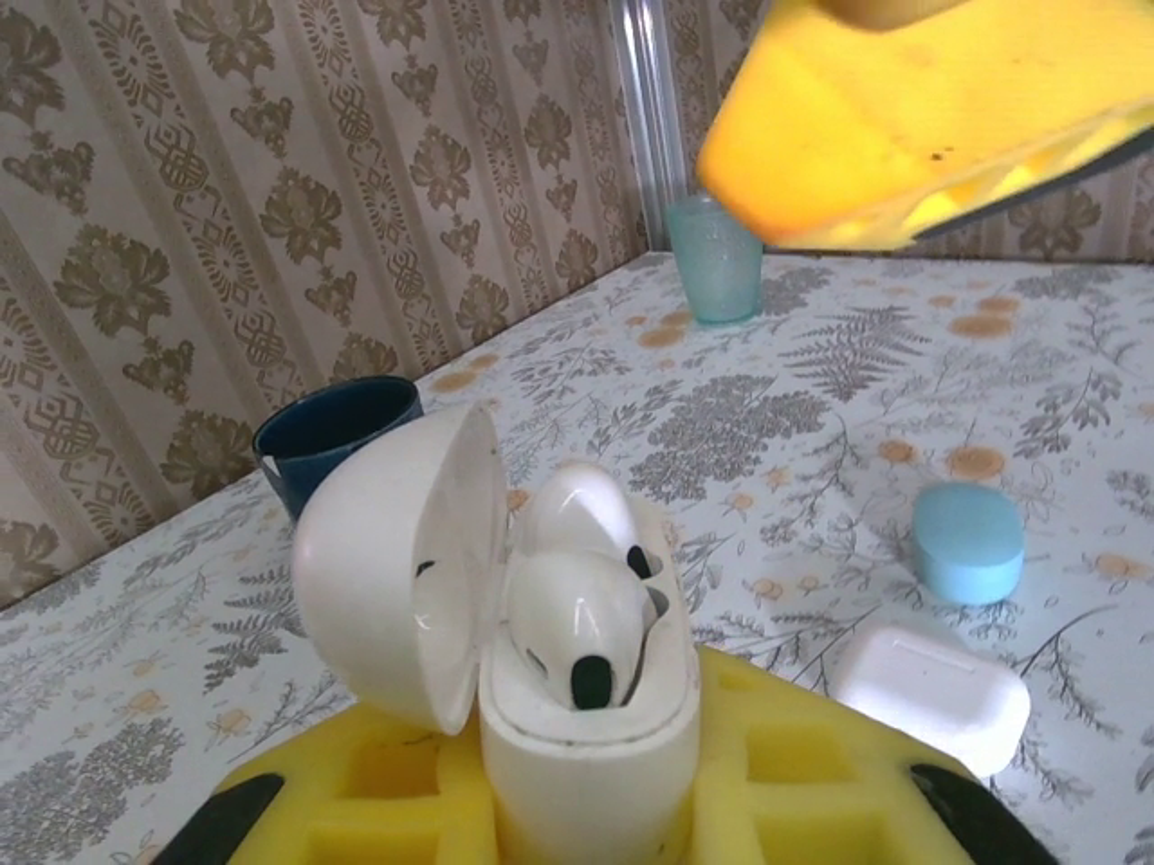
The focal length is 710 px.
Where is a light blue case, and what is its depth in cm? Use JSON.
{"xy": [967, 527], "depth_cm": 29.0}
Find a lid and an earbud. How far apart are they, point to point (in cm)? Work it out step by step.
Lid: pixel (399, 548), depth: about 5.7 cm
Earbud: pixel (583, 613), depth: about 6.3 cm
Difference across the image: about 1.6 cm
Depth difference = 6.3 - 5.7 = 0.6 cm
Straight-line distance = sqrt(difference across the image^2 + depth difference^2) = sqrt(1.6^2 + 0.6^2) = 1.7 cm
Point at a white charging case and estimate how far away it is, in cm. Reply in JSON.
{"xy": [963, 703], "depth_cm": 22.6}
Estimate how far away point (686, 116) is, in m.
0.780
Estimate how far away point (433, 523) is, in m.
0.062
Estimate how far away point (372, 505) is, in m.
0.061
